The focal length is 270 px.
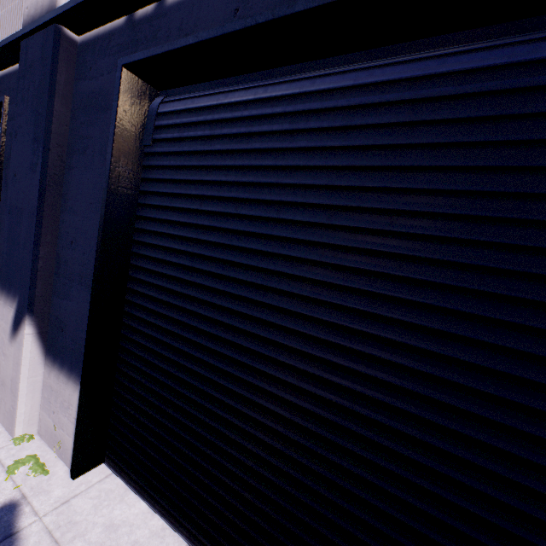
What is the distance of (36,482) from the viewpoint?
9.59ft

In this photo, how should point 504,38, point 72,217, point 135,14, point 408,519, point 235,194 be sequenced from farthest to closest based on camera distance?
point 72,217, point 135,14, point 235,194, point 408,519, point 504,38

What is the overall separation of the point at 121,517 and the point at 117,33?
4.85 meters

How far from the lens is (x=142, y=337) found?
2965 mm

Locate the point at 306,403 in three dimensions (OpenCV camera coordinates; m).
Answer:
(0.25, 0.97, 2.02)

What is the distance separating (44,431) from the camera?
3449mm

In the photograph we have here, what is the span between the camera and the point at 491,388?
1.49m

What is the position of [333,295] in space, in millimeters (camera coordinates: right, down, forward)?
(431, 160, 1931)

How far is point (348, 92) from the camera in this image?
6.21 ft

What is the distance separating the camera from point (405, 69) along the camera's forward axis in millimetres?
1729

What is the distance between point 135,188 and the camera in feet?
9.77

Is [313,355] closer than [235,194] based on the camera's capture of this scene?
Yes

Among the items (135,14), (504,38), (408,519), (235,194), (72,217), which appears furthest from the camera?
(72,217)

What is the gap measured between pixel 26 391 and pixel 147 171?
3070 mm

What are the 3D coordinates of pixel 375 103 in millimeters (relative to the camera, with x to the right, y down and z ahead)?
(679, -1119, 1804)

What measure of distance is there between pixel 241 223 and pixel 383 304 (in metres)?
1.30

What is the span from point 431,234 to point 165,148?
2.58 meters

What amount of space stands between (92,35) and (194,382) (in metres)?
3.86

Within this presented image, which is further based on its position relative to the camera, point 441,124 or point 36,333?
point 36,333

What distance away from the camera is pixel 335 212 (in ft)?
6.33

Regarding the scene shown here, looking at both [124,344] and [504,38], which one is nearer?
[504,38]

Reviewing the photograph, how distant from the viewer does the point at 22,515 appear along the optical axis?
8.48 ft

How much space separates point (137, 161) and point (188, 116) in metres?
0.76
